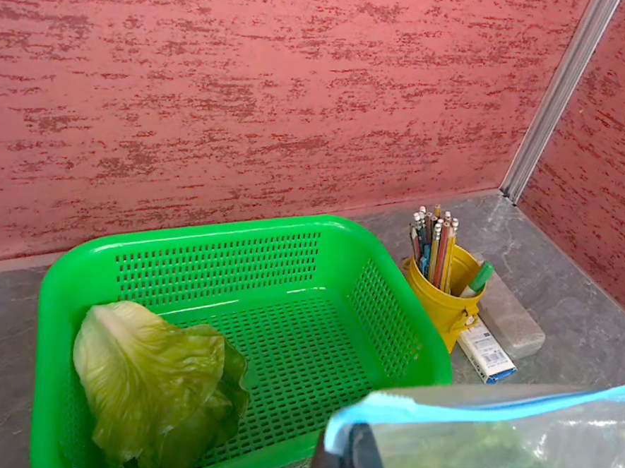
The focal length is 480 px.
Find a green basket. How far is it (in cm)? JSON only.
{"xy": [301, 289], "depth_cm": 64.2}
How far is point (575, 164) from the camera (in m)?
0.930
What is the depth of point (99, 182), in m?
0.595
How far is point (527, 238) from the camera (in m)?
0.891
